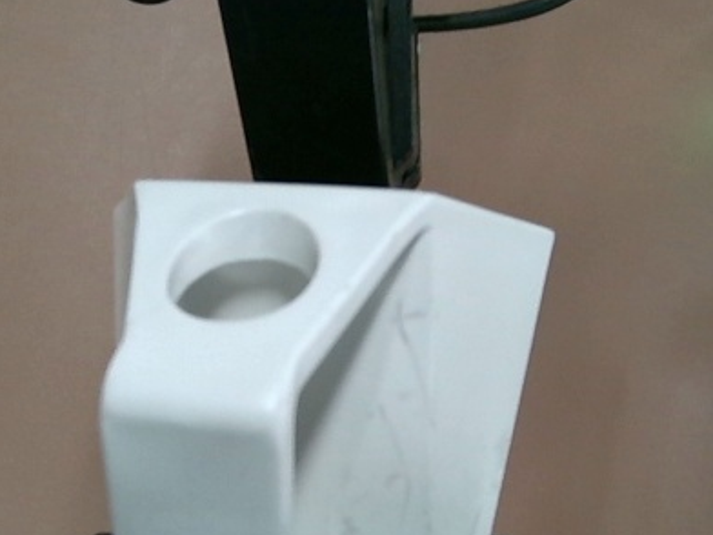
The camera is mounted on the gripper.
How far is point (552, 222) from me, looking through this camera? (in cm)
About 63.7 centimeters

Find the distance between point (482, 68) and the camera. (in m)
About 0.654 meters

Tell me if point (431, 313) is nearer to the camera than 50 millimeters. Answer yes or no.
No

